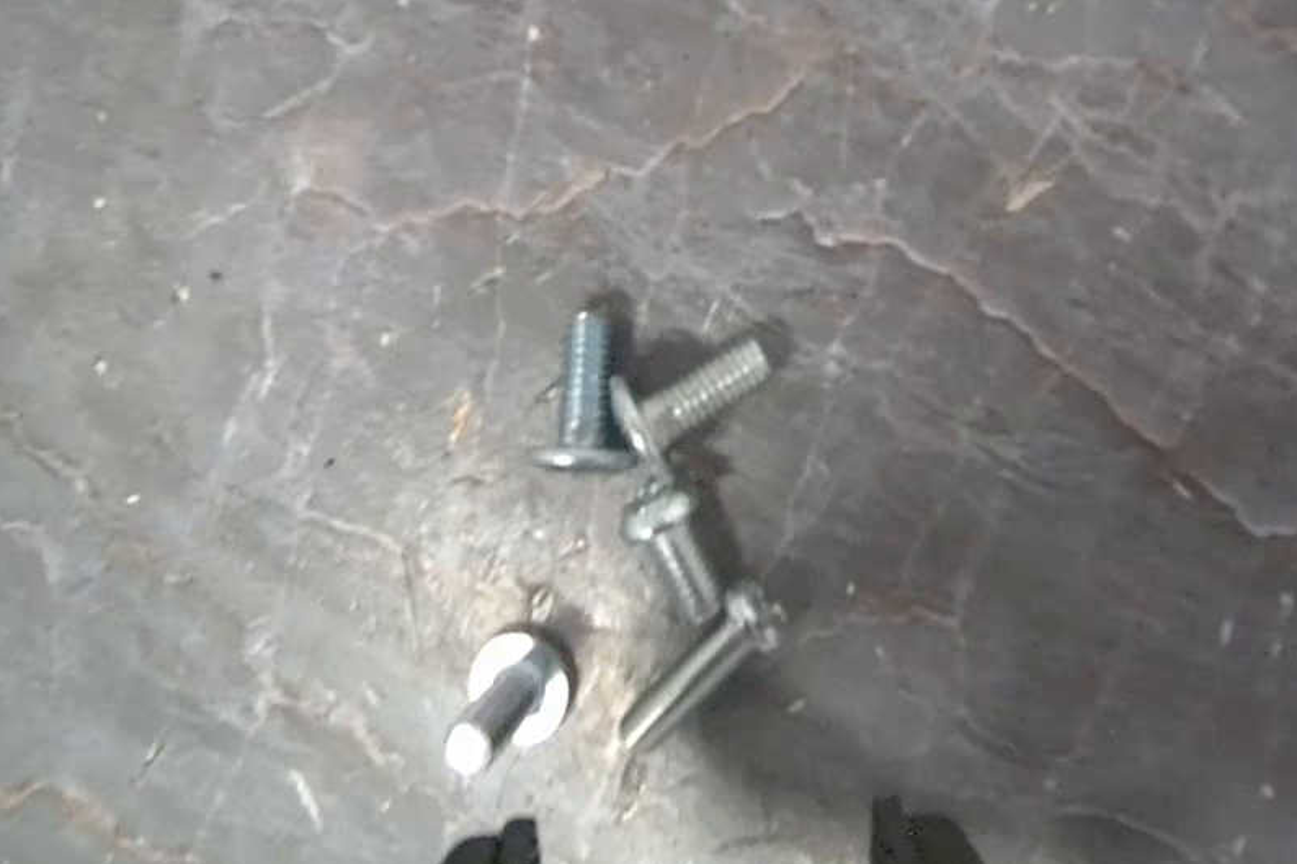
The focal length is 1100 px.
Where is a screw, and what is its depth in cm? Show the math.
Pixel: (745, 634)
Opposite edges: (620, 725), (772, 604)
Size in pixels = √((772 - 620)² + (725 - 604)²) = 194 px
Actual size ≈ 2.2 cm
Distance = focal length · actual size / size in pixels = 1100 · 2.2 / 194 = 12.5 cm
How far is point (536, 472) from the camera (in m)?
0.123
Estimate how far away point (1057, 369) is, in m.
0.109
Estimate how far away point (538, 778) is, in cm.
12.5
